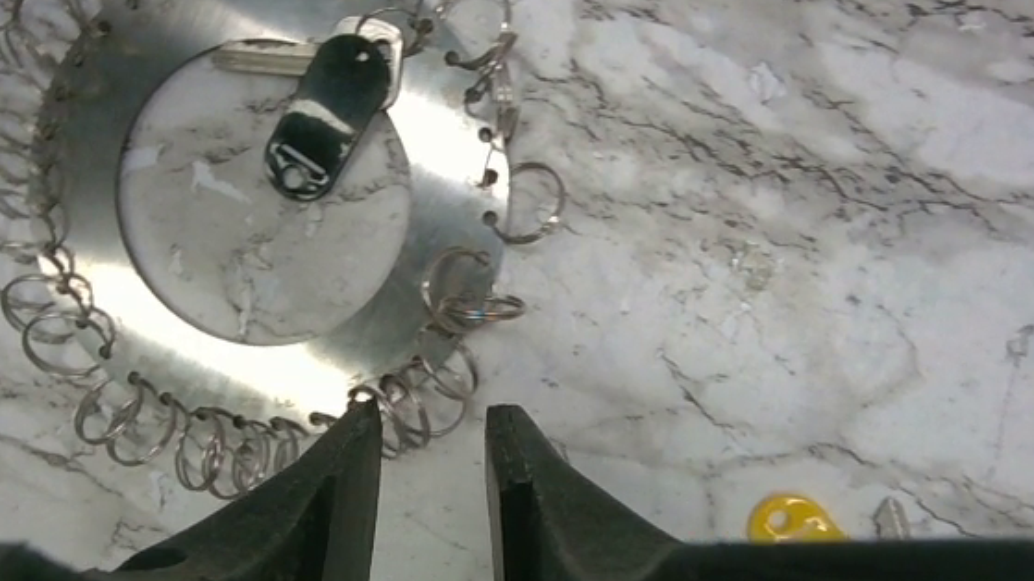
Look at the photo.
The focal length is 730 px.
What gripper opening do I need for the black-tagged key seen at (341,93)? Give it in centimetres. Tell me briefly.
2.2 centimeters
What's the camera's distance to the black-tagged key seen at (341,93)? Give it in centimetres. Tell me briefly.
Approximately 19.9 centimeters.
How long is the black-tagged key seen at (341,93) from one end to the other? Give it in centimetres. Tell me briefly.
around 4.9 centimeters
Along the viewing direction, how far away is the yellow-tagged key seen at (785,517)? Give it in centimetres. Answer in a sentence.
Its depth is about 20.2 centimeters.
